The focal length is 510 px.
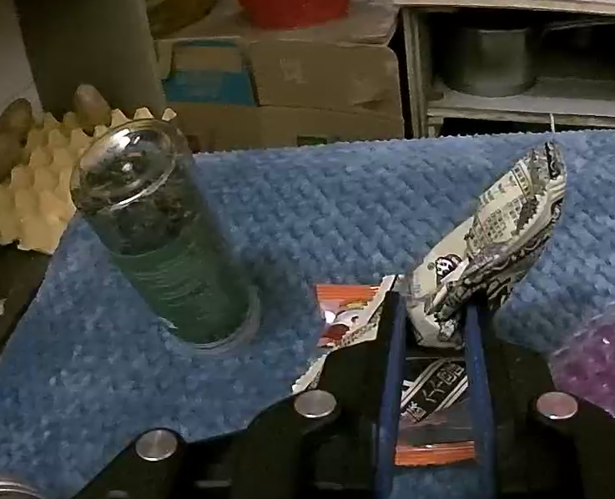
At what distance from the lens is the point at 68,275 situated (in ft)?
1.183

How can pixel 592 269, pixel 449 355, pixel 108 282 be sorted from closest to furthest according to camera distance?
pixel 449 355, pixel 592 269, pixel 108 282

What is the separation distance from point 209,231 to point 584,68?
2.773ft

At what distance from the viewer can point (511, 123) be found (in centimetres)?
77.8

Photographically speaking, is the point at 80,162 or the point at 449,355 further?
the point at 80,162

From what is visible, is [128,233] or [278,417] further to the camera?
[128,233]

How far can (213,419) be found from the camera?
0.837 feet

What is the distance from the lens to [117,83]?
706 millimetres

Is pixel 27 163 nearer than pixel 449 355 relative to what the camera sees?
No

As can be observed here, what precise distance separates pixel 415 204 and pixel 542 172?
0.747 ft

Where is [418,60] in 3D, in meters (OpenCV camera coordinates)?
(0.156, -0.275, 0.703)

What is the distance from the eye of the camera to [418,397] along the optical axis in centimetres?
14.1

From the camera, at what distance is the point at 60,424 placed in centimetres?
26.2

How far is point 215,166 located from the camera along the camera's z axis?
0.409 meters

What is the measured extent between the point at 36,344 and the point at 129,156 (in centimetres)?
18.2

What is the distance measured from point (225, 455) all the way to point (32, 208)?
0.603m

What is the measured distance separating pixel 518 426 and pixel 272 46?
63.6 cm

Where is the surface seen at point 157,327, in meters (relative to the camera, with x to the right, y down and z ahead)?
(-0.094, 0.049, 0.308)

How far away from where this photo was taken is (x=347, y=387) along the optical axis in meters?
0.087

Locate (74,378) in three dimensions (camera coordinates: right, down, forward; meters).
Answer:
(-0.145, 0.080, 0.286)

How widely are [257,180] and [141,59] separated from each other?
0.406 metres

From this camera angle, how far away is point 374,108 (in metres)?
0.624

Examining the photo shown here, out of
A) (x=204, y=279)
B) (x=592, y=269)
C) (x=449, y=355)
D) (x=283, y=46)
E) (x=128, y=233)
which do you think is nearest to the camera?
(x=449, y=355)
